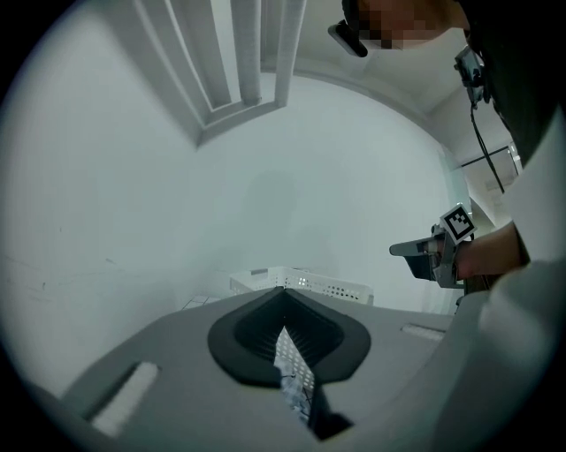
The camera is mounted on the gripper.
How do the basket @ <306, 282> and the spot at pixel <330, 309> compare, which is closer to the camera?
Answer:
The spot at pixel <330, 309> is in front.
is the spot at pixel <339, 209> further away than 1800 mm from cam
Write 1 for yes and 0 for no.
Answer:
0
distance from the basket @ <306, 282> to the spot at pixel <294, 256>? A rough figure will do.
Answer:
Straight line: 23 cm.
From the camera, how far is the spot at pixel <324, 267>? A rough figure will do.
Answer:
Maybe 70 cm.
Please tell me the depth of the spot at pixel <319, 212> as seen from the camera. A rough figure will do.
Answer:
The camera is 74 cm from the spot at pixel <319, 212>.
